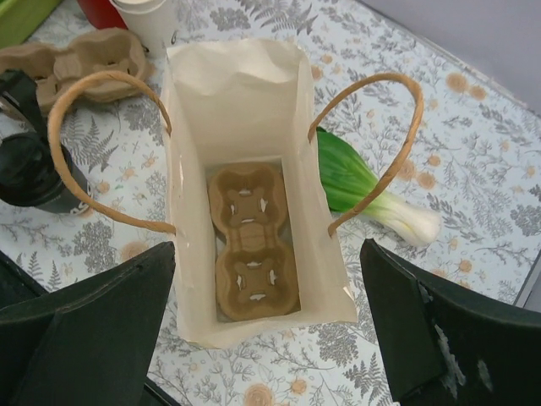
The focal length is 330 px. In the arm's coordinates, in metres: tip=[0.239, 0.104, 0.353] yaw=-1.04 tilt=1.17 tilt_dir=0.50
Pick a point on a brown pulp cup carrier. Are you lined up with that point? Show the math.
Brown pulp cup carrier: at (250, 243)
Going straight down, the gripper lands at: (254, 289)
Offset right in the picture ≈ -0.006 m
Offset up in the picture ≈ 0.058 m
Picture right, in the arm's axes = (cos(yaw), sin(yaw)) = (cos(-1.04), sin(-1.04)) = (0.506, -0.862)
Picture up, in the arm's axes = (-sin(yaw), cos(yaw)) = (0.862, 0.506)
Move = offset right × picture right + offset up × picture up = -0.006 × (0.506, -0.862) + 0.058 × (0.862, 0.506) = (0.047, 0.035) m
New position = tip + move = (0.239, 0.104) + (0.047, 0.035) = (0.286, 0.139) m
Distance to move = √(0.047² + 0.035²) = 0.059 m
Lined up (within 0.02 m)? 0.059 ≥ 0.02, so no
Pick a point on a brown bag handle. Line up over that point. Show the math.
Brown bag handle: at (391, 172)
Going straight down, the gripper lands at: (254, 289)
Offset right in the picture ≈ 0.057 m
Offset up in the picture ≈ 0.035 m
Picture right, in the arm's axes = (cos(yaw), sin(yaw)) = (cos(-1.04), sin(-1.04)) = (0.506, -0.862)
Picture up, in the arm's axes = (-sin(yaw), cos(yaw)) = (0.862, 0.506)
Move = offset right × picture right + offset up × picture up = 0.057 × (0.506, -0.862) + 0.035 × (0.862, 0.506) = (0.059, -0.031) m
New position = tip + move = (0.239, 0.104) + (0.059, -0.031) = (0.298, 0.073) m
Distance to move = √(0.059² + (-0.031)²) = 0.067 m
Lined up before moving (within 0.02 m)? 0.067 ≥ 0.02, so no
